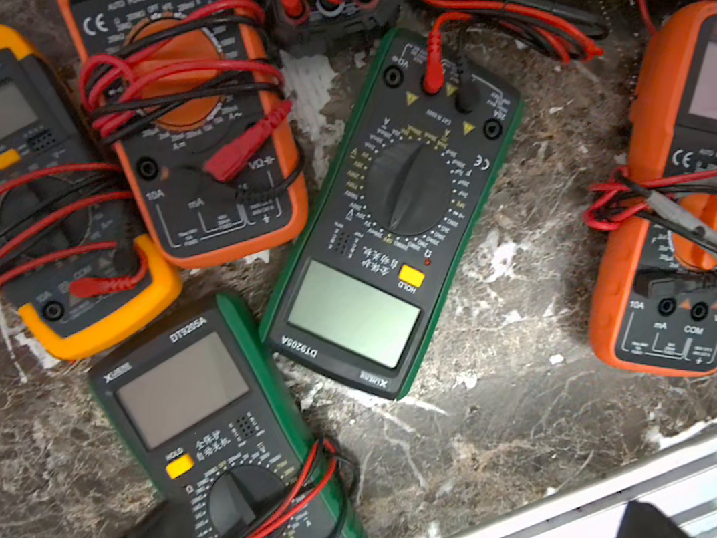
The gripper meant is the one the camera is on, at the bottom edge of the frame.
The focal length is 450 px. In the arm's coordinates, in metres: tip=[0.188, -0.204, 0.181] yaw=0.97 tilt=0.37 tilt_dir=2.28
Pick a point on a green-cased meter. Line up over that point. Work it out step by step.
Green-cased meter: at (189, 391)
Where the gripper would land: (376, 339)
Error right in the picture ~ -0.097 m
Error up in the picture ~ -0.023 m
Picture right, in the arm's axes = (cos(yaw), sin(yaw)) = (cos(0.97), sin(0.97)) = (0.565, 0.825)
Picture up, in the arm's axes = (-sin(yaw), cos(yaw)) = (-0.825, 0.565)
Move = error right * picture right + error up * picture up = -0.097 * (0.565, 0.825) + (-0.023) * (-0.825, 0.565) = (-0.036, -0.093) m
Goal = tip + move = (0.188, -0.204) + (-0.036, -0.093) = (0.152, -0.297) m
Length of the move = sqrt((-0.036)**2 + (-0.093)**2) = 0.100 m
Lined up before moving (within 0.02 m)? 0.100 >= 0.02, so no
